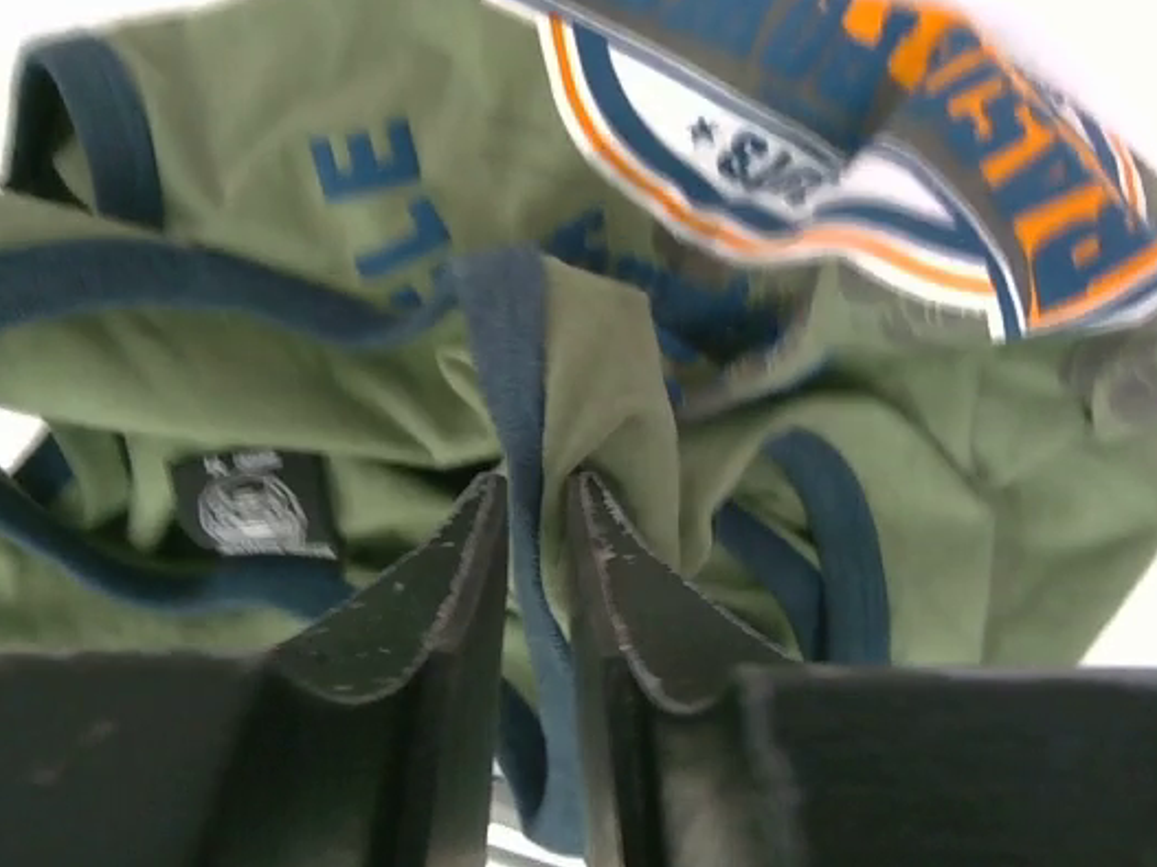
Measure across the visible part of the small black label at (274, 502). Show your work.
Real size ≈ 4.0 cm
Edges: (177, 497), (330, 506)
Size in the image = √((330 - 177)² + (506 - 497)²) = 153 px
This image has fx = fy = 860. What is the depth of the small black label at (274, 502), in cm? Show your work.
Depth = focal length · real size / size in the image = 860 · 4.0 / 153 = 22.5 cm
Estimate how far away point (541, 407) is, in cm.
14.6
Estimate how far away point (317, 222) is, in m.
0.223
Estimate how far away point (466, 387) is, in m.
0.217
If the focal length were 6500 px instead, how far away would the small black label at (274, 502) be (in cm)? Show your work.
Depth = focal length · real size / size in the image = 6500 · 4.0 / 153 = 169.9 cm
